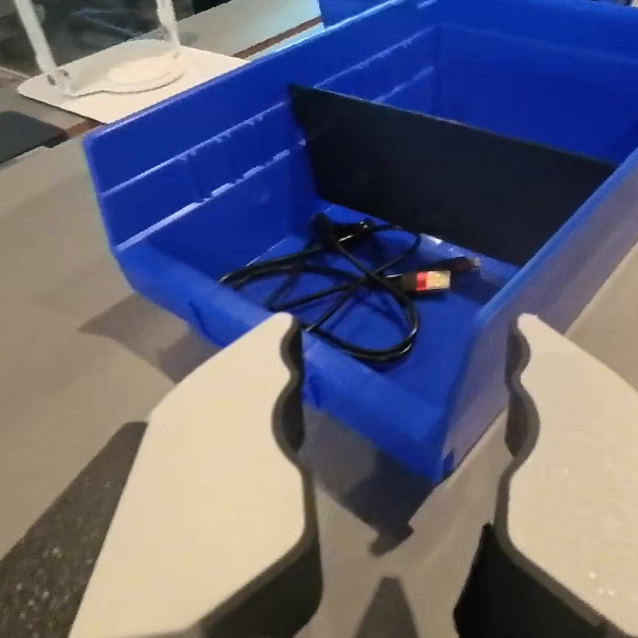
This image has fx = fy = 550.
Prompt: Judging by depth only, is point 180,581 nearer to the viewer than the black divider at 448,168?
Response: yep

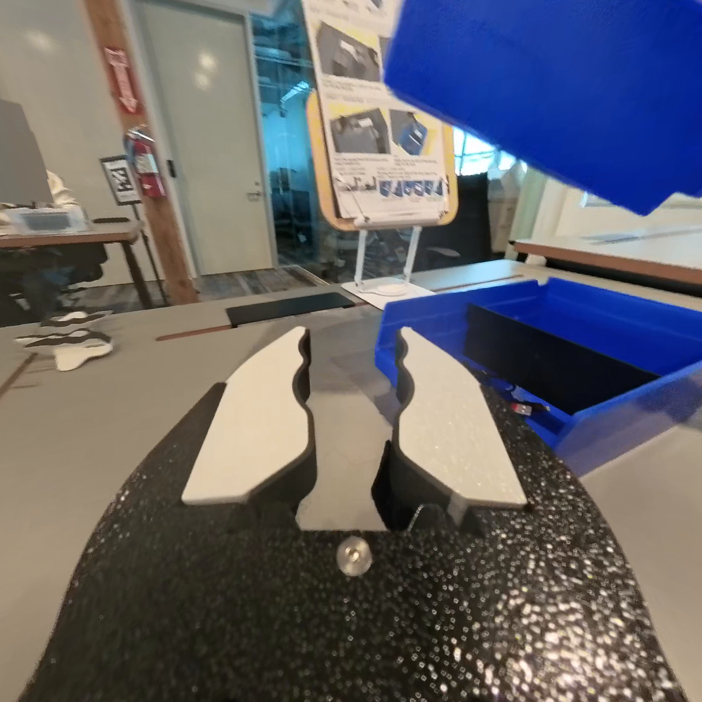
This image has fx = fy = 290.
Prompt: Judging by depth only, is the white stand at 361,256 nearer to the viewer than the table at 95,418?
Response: nope

